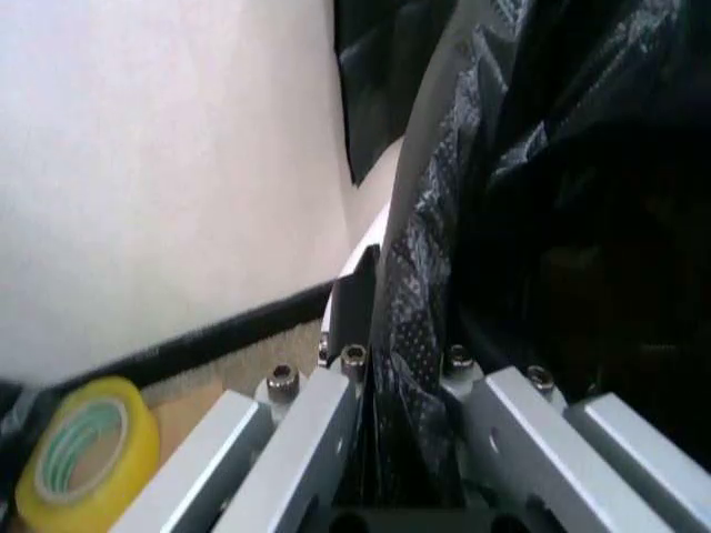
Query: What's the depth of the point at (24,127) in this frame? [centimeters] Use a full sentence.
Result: Relative to the camera, the point at (24,127) sits at a depth of 33.5 centimeters.
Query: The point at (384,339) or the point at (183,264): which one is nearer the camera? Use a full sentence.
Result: Out of the point at (384,339) and the point at (183,264), closest to the camera is the point at (384,339).
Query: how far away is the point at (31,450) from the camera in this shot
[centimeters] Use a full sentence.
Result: Relative to the camera, the point at (31,450) sits at a depth of 41.5 centimeters.
